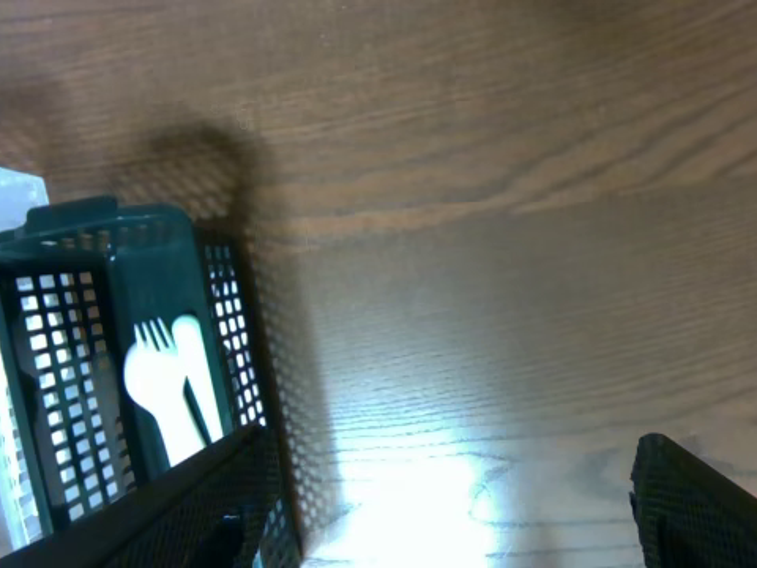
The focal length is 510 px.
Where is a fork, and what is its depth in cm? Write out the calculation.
Position in the image: (152, 368)
Opposite edges: (137, 401), (183, 385)
Apparent size = sqrt((183 - 137)^2 + (401 - 385)^2) = 49 px
True size ≈ 3.6 cm
Depth = focal length * true size / apparent size = 510 * 3.6 / 49 = 37.5 cm
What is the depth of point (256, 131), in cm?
36.9
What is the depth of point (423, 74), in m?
0.36
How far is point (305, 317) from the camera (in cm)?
37.7
